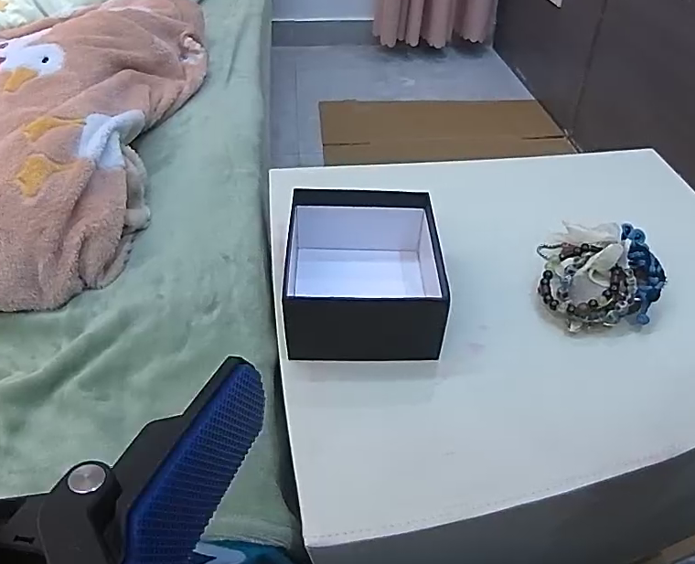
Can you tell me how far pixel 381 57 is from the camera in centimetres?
186.7

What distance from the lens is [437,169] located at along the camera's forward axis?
55.8 cm

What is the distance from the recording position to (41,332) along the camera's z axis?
395 millimetres

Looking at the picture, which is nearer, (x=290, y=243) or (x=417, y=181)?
(x=290, y=243)

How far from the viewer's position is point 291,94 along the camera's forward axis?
1638 mm

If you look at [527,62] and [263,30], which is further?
[527,62]

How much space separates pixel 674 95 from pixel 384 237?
2.960 ft

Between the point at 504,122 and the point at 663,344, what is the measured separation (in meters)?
1.287

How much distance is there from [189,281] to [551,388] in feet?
0.933

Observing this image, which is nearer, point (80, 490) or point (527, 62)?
point (80, 490)

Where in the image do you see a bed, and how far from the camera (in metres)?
[27,349], 0.384 metres

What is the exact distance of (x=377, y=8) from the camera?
175.7 cm

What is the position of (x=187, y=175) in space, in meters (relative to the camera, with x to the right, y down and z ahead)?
(-0.165, -0.102, 0.548)

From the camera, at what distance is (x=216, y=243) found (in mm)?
476

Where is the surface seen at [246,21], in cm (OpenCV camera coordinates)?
(-19.2, -43.5, 88.8)

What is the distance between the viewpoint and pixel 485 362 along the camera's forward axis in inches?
15.06

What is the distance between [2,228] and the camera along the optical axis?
1.256 feet

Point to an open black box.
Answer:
(366, 287)

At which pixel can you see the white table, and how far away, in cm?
(558, 413), 34.8 cm

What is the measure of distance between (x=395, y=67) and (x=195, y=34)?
1.211m
